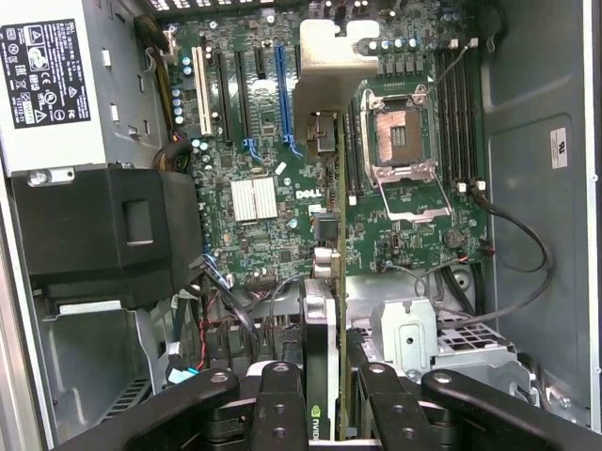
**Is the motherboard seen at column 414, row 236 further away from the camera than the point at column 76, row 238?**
yes

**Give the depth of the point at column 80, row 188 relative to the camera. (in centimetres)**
24.3 cm

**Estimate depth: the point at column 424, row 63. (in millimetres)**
382 mm

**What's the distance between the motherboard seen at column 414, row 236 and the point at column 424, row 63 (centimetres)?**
18.1 cm

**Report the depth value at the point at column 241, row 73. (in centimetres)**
37.6 cm

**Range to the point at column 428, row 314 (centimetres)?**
32.3 cm

